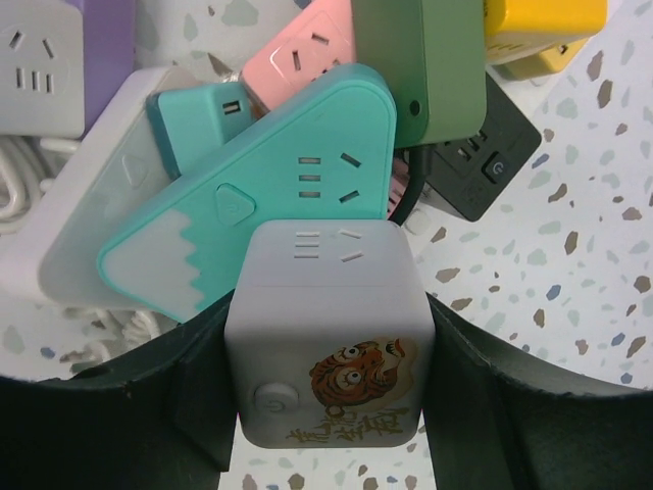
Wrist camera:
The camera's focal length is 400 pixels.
In the comparison between the spot at pixel (386, 459) and the grey tiger cube socket at (327, 337), the closer to the camera is the grey tiger cube socket at (327, 337).
The spot at pixel (503, 369) appears at a camera distance of 8.0 centimetres.
The spot at pixel (245, 428) is at a depth of 12.0 centimetres.
Relative to the camera, the spot at pixel (513, 149) sits at a depth of 20.7 centimetres.
